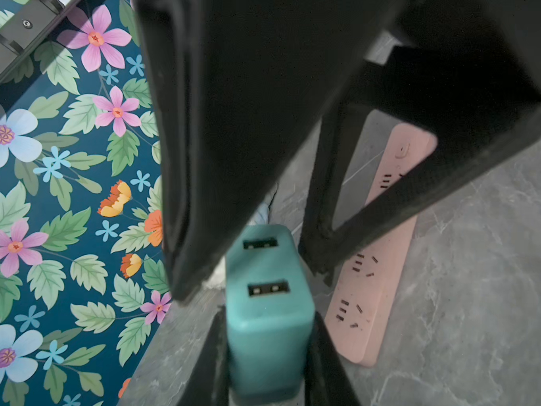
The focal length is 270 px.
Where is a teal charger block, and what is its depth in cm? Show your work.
Position in the image: (269, 299)
Edges: (226, 317), (314, 312)
Apparent span = sqrt((314 - 226)^2 + (317 - 312)^2) = 88 px
Real span ≈ 2.8 cm
Distance from the camera = focal length * real span / apparent span = 270 * 2.8 / 88 = 8.6 cm
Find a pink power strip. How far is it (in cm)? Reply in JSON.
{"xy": [356, 317], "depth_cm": 22.9}
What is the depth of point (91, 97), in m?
0.430
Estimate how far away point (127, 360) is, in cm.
46.9
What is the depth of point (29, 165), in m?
0.389
